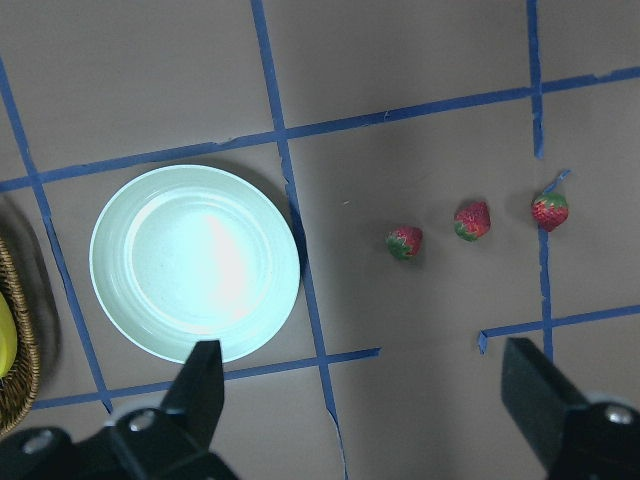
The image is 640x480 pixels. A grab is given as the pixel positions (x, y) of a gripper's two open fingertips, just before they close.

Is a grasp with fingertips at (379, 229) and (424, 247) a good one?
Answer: Yes

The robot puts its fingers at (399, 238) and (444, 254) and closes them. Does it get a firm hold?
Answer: No

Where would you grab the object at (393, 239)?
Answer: [[379, 253], [429, 222]]

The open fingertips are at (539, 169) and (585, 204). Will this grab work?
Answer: No

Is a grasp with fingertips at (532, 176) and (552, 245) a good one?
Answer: Yes

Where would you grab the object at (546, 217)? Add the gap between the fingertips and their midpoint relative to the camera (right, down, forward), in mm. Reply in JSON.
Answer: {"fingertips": [[530, 235], [559, 182]], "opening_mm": 56, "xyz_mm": [208, -27, 449]}

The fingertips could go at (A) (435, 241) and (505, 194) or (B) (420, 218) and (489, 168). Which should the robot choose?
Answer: A

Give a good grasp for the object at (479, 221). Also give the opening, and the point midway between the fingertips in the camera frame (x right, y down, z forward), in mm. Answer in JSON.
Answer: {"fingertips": [[455, 200], [485, 236]], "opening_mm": 48, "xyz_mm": [137, -18, 450]}

